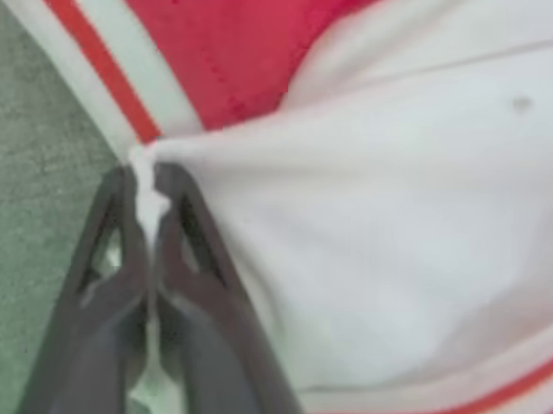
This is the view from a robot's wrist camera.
From the camera, how far is the spot at pixel (7, 37)? No need to be exact.

Depth: 104 mm.

How far away does the spot at pixel (53, 264) sit from the point where this was shot? No need to be exact.

The depth is 110 mm.

What is the depth value of the spot at pixel (55, 141)? No need to be exact.

It's 107 mm away.

